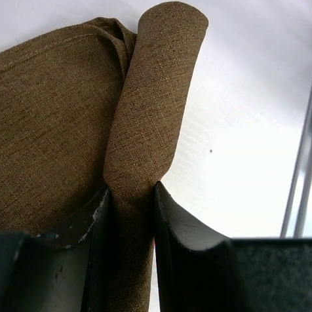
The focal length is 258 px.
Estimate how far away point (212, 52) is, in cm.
21.6
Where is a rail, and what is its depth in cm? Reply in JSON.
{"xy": [304, 194], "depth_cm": 23.5}
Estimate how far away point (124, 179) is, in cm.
13.6
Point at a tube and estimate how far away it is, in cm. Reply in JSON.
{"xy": [156, 103], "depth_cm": 14.2}
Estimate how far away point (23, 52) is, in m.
0.146
